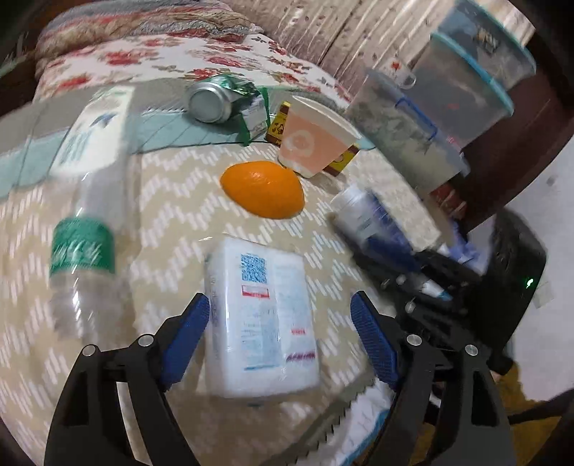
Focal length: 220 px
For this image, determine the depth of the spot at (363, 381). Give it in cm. Approx. 15.9 centimeters.
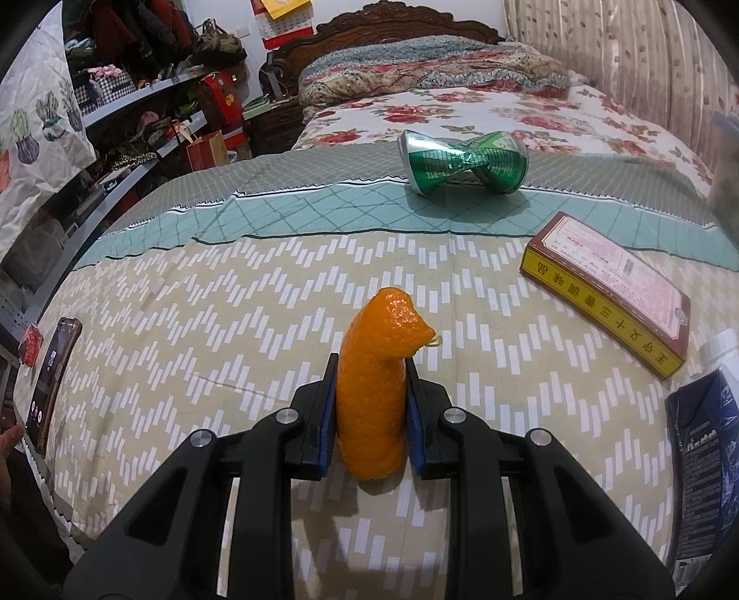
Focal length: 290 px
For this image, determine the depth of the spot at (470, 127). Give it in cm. Approx. 57.1 centimeters.
